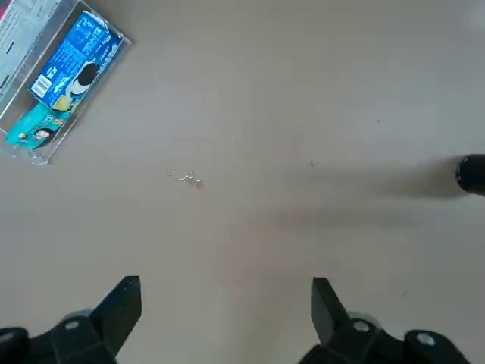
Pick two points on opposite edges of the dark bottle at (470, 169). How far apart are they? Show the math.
Actual span ≈ 7.8 cm
Edges: (470, 155), (470, 192)
Apparent span = 192 - 155 = 37 px
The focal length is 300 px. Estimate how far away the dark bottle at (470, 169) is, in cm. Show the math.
Distance = focal length × actual span / apparent span = 300 × 7.8 / 37 = 63.2 cm
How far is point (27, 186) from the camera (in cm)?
62.4
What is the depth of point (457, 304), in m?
0.675
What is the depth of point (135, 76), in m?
0.595
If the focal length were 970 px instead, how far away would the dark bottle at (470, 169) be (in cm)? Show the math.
Distance = focal length × actual span / apparent span = 970 × 7.8 / 37 = 204.5 cm
